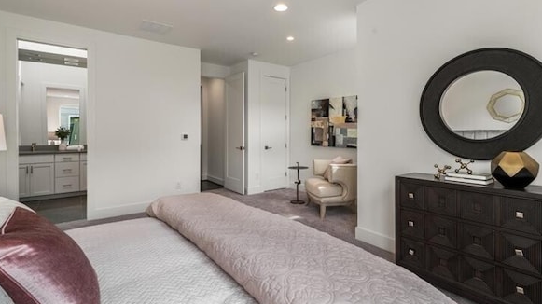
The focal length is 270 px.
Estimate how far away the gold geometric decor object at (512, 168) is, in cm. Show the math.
Opposite edges: (490, 169), (539, 169)
Actual size ~ 30.9 cm
Size in the image = 539 - 490 = 49 px
Distance = focal length * actual size / size in the image = 270 * 30.9 / 49 = 170.3 cm
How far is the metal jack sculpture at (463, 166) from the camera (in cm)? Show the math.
Opposite edges: (454, 161), (474, 161)
Actual size ~ 15.0 cm
Size in the image = 474 - 454 = 20 px
Distance = focal length * actual size / size in the image = 270 * 15.0 / 20 = 202.5 cm
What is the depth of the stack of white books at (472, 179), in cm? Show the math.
Opposite edges: (444, 177), (494, 180)
Actual size ~ 36.1 cm
Size in the image = sqrt((494 - 444)**2 + (180 - 177)**2) = 50 px
Distance = focal length * actual size / size in the image = 270 * 36.1 / 50 = 194.9 cm
